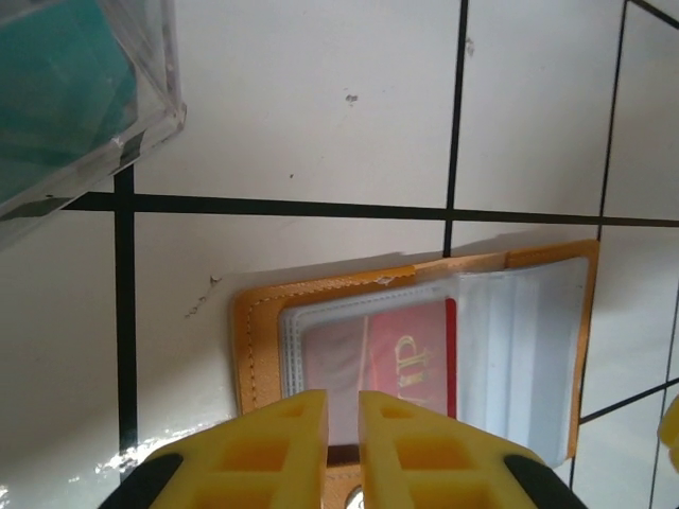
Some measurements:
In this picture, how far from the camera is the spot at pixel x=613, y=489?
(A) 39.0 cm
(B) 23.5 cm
B
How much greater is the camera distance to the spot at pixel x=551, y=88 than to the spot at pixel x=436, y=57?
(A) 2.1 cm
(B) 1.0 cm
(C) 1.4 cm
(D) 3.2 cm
D
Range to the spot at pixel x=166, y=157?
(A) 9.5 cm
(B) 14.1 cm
A
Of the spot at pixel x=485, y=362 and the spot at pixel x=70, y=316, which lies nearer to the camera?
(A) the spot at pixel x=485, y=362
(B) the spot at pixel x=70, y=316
B
